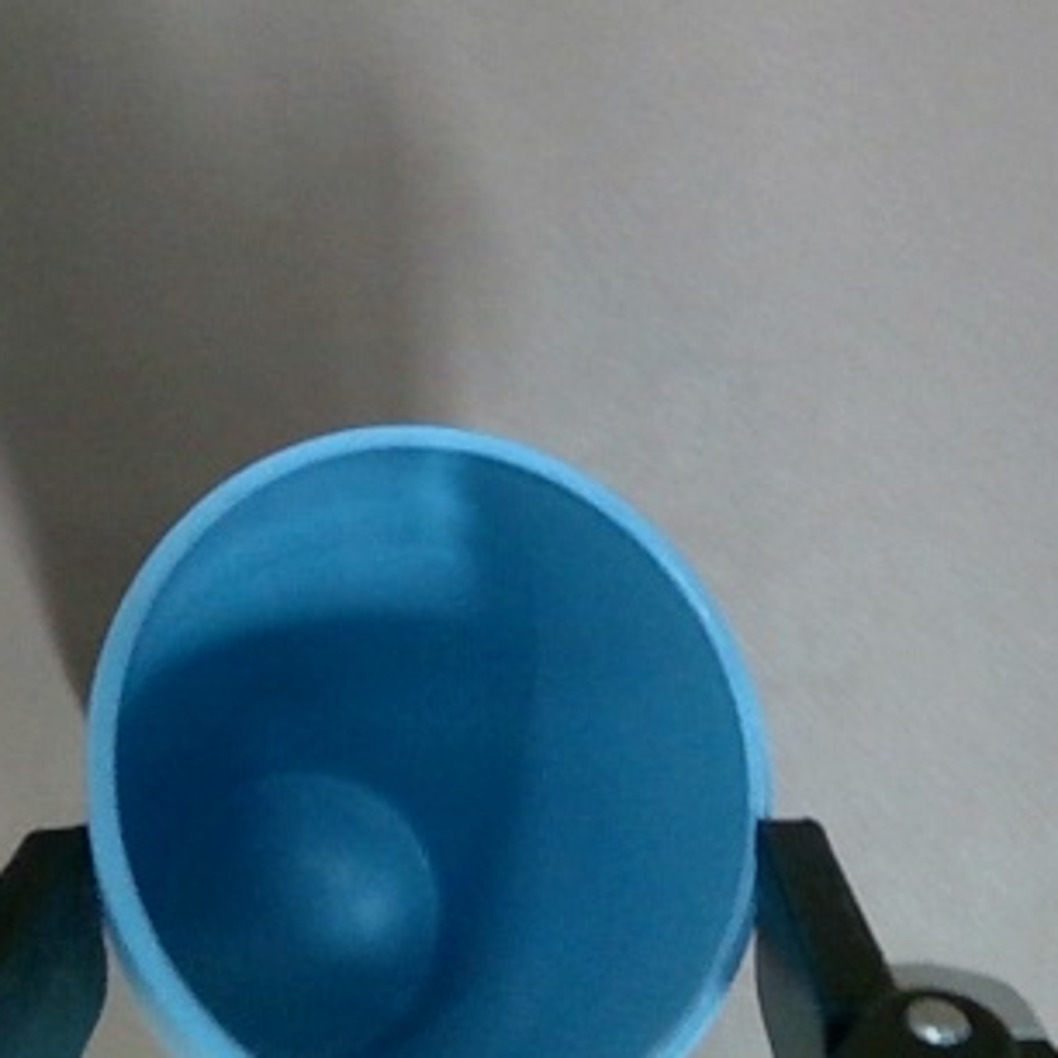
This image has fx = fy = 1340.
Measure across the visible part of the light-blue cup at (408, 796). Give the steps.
True size ≈ 7.4 cm
Edges: (91, 796), (765, 796)
Apparent size = 765 - 91 = 674 px
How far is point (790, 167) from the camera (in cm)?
24.8
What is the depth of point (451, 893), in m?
0.206
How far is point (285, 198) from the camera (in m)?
0.243
